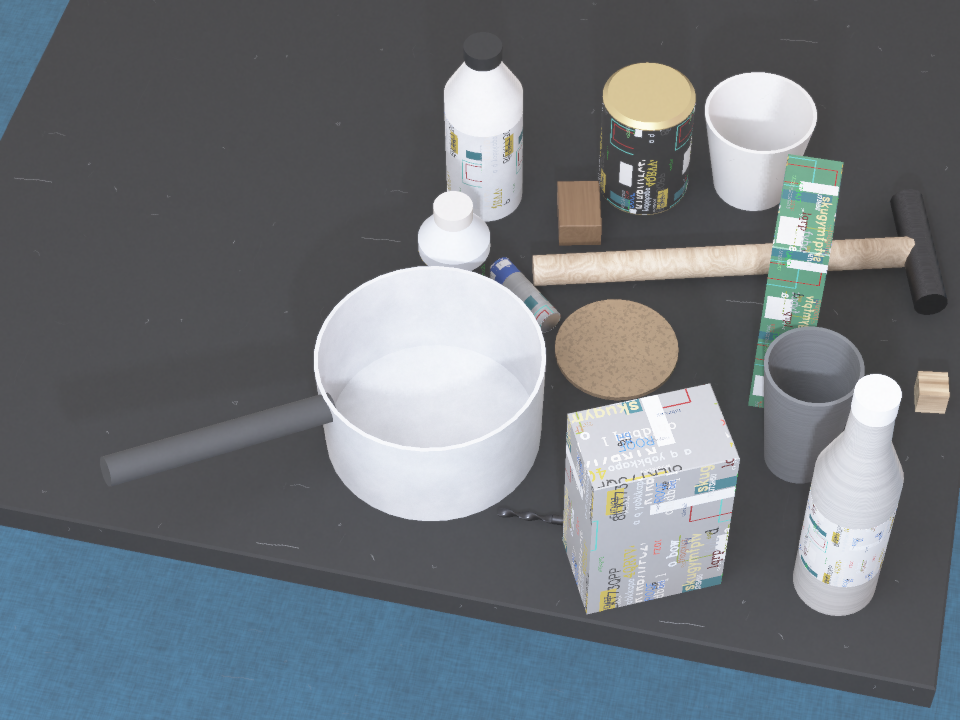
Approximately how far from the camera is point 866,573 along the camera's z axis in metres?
1.50

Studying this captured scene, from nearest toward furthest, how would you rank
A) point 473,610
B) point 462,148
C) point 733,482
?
point 733,482 < point 473,610 < point 462,148

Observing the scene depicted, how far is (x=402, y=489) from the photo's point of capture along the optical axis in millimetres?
1567

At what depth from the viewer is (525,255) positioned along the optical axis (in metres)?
1.75

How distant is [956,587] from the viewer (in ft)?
8.34

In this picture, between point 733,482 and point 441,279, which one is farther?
point 441,279

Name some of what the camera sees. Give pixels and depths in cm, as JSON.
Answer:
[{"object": "can", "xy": [646, 138], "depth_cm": 169.8}, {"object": "box", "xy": [648, 497], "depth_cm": 144.3}]

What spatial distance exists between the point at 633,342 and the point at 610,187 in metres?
0.15

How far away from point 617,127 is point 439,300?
8.03 inches

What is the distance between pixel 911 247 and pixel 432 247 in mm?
390

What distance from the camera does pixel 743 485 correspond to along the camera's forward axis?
161.4 cm

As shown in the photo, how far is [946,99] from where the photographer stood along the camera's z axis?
1.85 meters

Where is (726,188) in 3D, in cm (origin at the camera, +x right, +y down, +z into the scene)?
(20.2, -14.1, 176.5)

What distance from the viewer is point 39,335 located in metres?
1.71

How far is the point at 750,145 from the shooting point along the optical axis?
1804 mm

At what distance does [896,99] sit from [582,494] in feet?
1.90

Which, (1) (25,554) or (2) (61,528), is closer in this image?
(2) (61,528)

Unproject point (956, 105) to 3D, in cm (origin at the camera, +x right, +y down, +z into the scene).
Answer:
(41.0, -21.9, 184.7)
